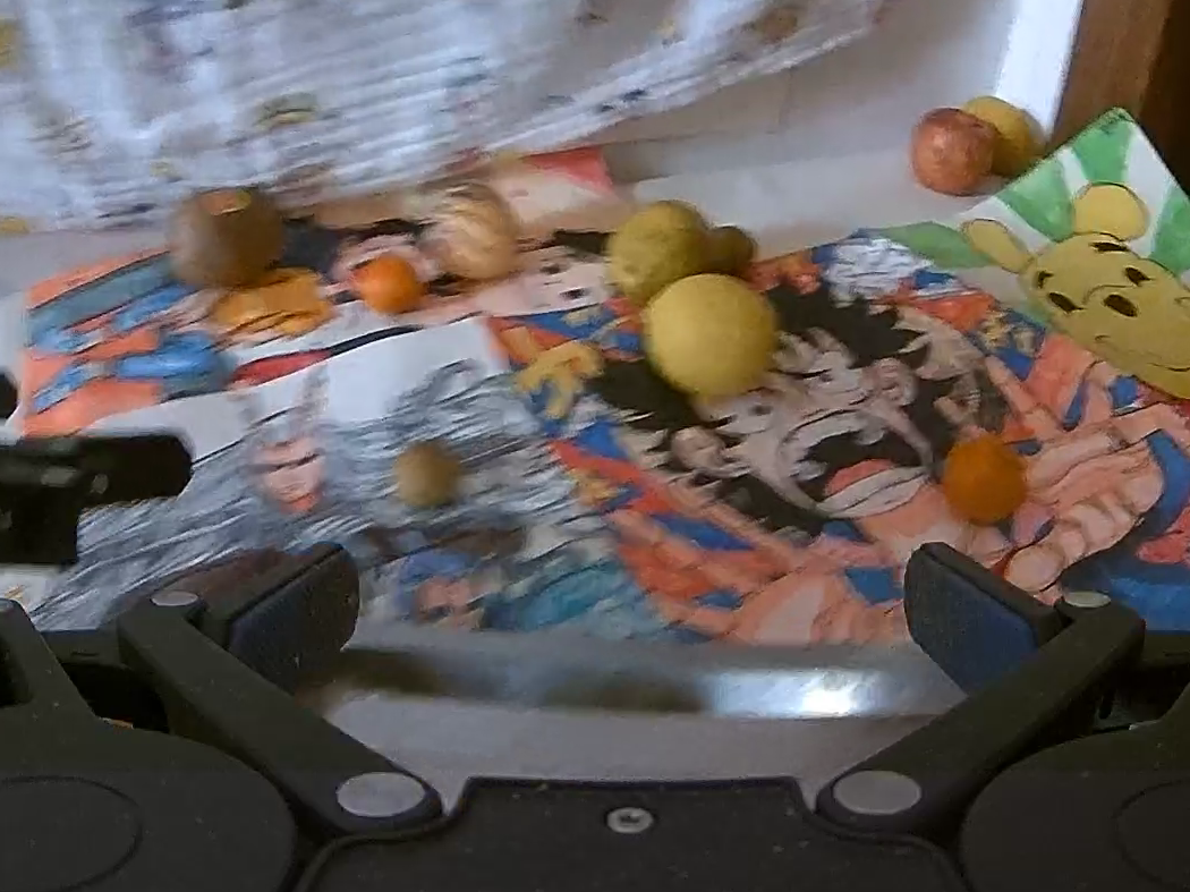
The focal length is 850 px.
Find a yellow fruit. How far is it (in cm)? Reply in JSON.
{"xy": [712, 329], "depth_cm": 37.7}
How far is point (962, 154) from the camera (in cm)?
56.8
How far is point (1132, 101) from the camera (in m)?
0.535
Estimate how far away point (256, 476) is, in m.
0.336
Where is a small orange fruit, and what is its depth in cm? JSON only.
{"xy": [983, 473], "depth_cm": 33.2}
